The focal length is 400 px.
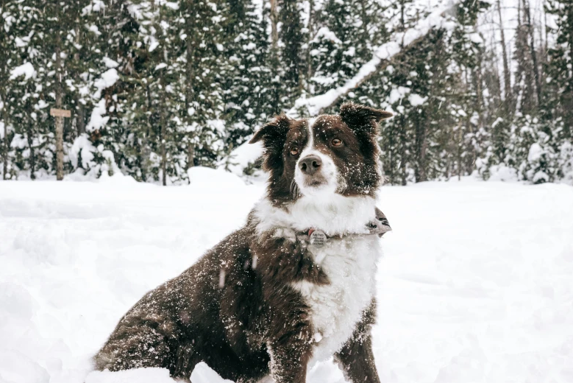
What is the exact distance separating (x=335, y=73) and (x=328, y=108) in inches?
133

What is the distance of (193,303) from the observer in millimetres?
2791

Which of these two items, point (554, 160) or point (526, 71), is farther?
point (526, 71)

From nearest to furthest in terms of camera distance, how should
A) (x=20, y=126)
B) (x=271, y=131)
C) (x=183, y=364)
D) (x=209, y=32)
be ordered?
1. (x=183, y=364)
2. (x=271, y=131)
3. (x=209, y=32)
4. (x=20, y=126)

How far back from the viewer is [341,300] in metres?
2.60

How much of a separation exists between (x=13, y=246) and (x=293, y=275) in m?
4.51

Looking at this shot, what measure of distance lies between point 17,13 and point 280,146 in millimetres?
18713

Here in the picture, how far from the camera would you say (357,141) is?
10.2 ft

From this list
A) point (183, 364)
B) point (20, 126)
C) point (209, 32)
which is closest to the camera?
point (183, 364)

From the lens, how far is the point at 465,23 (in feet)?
59.0

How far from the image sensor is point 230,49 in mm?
23484

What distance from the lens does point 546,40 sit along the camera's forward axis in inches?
990

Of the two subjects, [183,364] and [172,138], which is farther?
[172,138]

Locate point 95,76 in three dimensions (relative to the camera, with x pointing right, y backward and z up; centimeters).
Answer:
(-885, -1844, 533)

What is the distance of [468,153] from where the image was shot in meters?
31.9

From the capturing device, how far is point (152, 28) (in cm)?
1575

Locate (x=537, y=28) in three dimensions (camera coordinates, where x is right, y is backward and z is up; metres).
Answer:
(16.30, -25.91, 10.59)

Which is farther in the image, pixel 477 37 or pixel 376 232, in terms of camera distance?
pixel 477 37

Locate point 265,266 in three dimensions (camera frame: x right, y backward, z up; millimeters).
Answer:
(-146, -2727, -511)

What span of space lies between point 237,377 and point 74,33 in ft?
58.9

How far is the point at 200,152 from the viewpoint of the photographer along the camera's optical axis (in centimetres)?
1719

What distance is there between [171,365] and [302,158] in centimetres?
167

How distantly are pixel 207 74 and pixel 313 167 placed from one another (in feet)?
46.9
